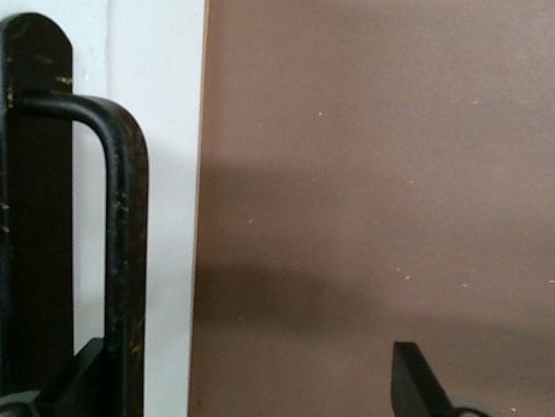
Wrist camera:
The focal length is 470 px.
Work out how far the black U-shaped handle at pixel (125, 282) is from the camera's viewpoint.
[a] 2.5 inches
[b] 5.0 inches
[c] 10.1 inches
[b] 5.0 inches
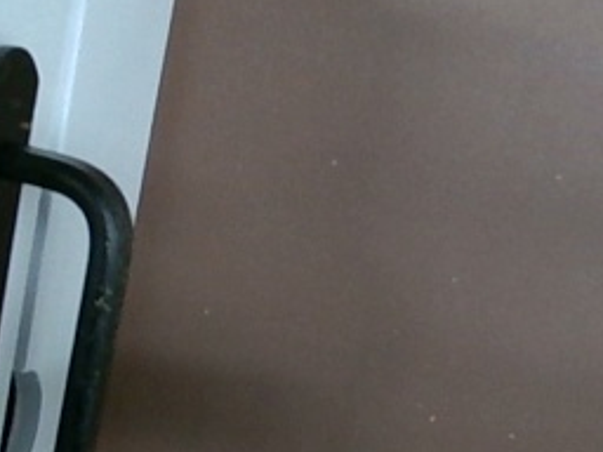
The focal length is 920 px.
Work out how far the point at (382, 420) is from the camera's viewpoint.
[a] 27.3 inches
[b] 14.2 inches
[b] 14.2 inches
